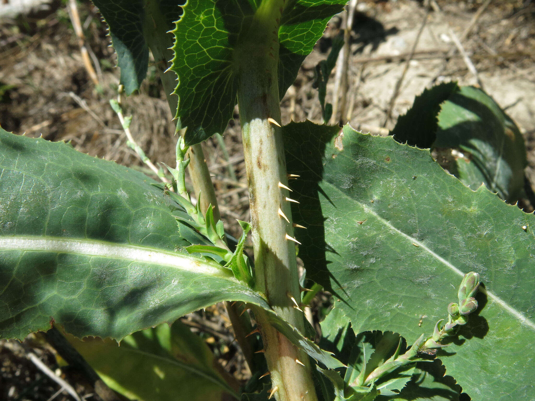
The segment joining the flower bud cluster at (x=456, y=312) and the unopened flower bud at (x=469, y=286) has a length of 0.8 cm.
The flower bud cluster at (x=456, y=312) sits 14.3 cm from the camera.
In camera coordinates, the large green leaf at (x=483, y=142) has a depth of 21.7 cm.
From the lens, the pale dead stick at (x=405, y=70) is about 29.4 cm away.
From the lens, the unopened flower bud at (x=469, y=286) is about 14.1 cm away.
